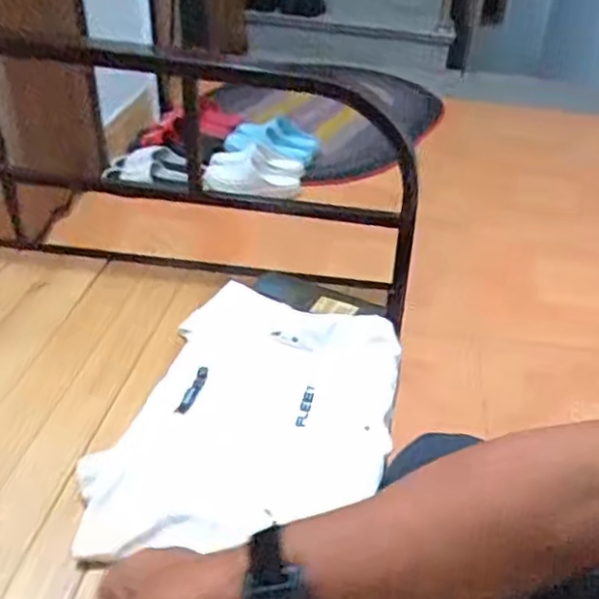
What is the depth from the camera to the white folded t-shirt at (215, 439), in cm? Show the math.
Edge pixels: (77, 462), (385, 462)
Actual size parallel to the image plane ≈ 28.5 cm
Size in pixels = 385 - 77 = 308 px
Focal length ≈ 680 px
Distance = focal length × actual size / size in pixels = 680 × 28.5 / 308 = 62.9 cm
